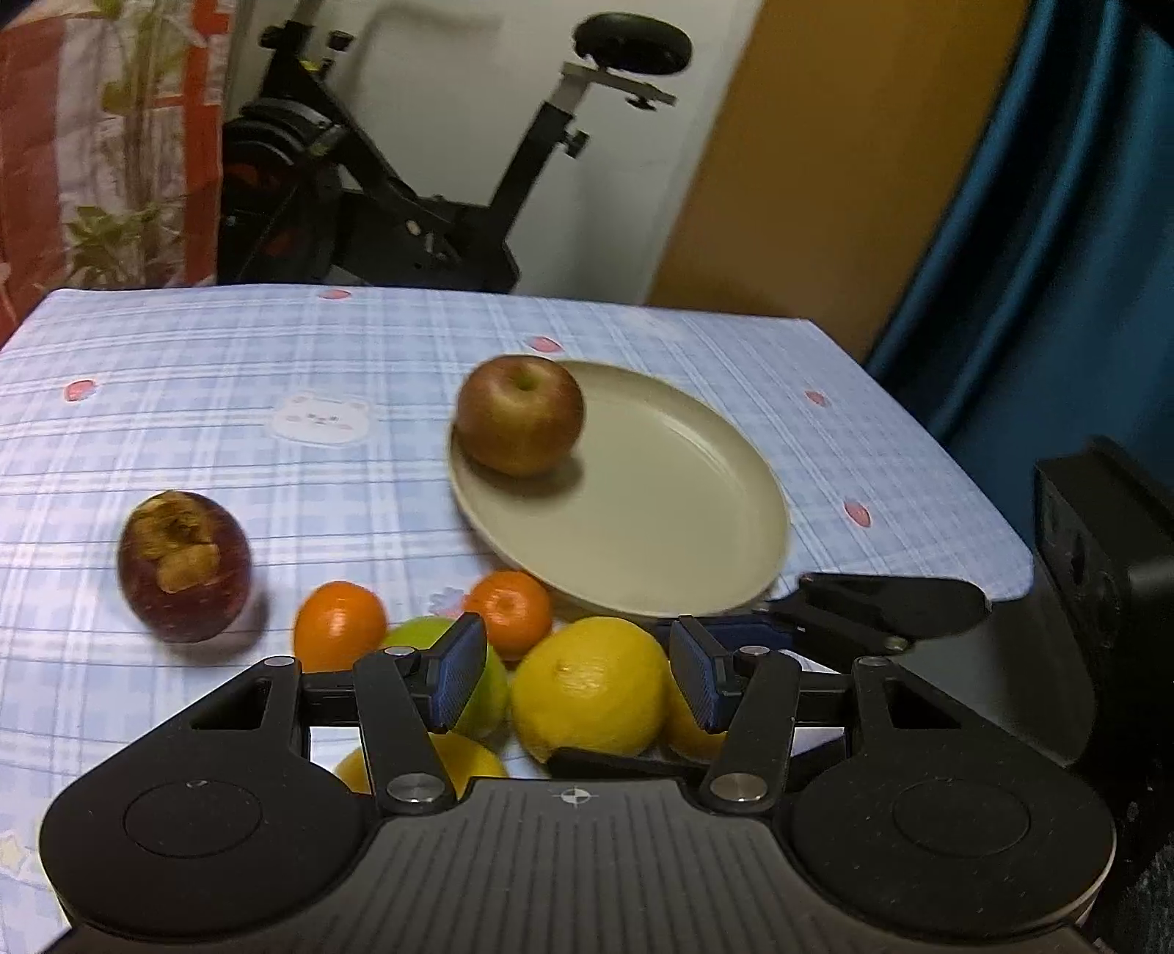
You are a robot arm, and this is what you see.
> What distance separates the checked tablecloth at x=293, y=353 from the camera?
Depth: 32.0 centimeters.
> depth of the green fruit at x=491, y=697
It's 16.9 centimeters away.
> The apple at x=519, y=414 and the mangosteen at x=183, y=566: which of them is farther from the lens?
It's the apple.
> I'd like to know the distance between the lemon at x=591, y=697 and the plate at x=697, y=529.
I'd say 15.4 centimeters.
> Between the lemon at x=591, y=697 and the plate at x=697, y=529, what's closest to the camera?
The lemon is closer to the camera.
